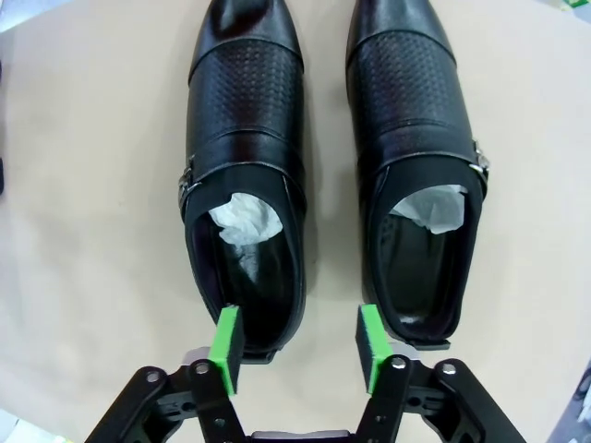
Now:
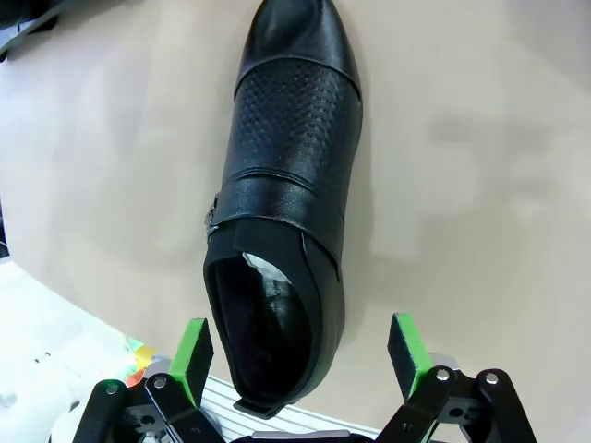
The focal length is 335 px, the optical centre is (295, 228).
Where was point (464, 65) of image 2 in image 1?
hidden
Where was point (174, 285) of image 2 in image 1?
[79, 410]
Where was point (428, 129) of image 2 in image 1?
[198, 338]
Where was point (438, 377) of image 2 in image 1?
on the gripper
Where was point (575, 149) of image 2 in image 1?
[307, 340]
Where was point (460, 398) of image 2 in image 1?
on the gripper
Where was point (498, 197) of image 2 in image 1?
[252, 372]
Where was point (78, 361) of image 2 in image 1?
out of view
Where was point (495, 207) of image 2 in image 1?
[252, 377]
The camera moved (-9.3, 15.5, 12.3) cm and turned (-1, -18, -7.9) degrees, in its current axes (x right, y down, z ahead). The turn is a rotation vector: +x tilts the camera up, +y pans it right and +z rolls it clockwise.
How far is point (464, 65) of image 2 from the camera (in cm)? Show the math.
In image 1: hidden, so can't triangulate
Estimated depth ≈ 17.5 cm
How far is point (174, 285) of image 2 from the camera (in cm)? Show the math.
In image 1: (79, 410)
Lens distortion: too large to triangulate
Estimated depth ≈ 31.0 cm
